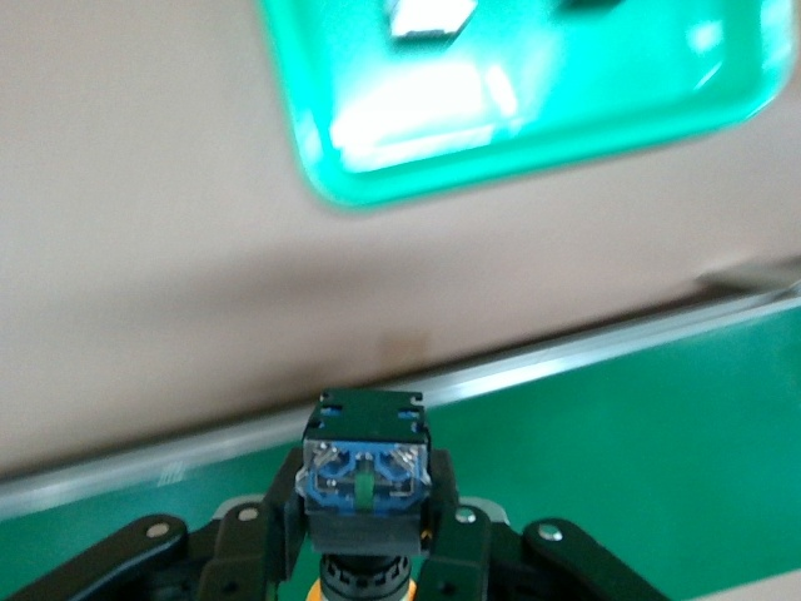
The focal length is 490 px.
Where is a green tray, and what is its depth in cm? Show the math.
Position in the image: (543, 84)
Endpoints: (287, 103), (766, 103)
Size in pixels = 766 − 287 = 479 px
Actual size ≈ 24.6 cm
Distance from the camera = focal length × actual size ÷ size in pixels = 490 × 24.6 ÷ 479 = 25.2 cm
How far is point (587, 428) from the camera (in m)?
0.23
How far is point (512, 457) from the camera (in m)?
0.23
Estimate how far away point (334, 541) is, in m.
0.13
